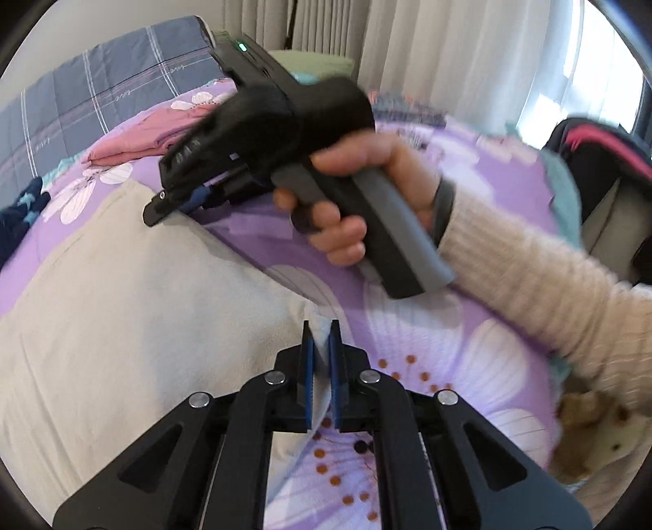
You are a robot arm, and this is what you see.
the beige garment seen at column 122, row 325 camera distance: 11.9 cm.
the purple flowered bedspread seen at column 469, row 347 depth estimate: 14.5 cm.
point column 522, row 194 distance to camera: 27.6 cm.
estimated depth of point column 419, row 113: 36.4 cm.
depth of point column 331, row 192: 13.0 cm.
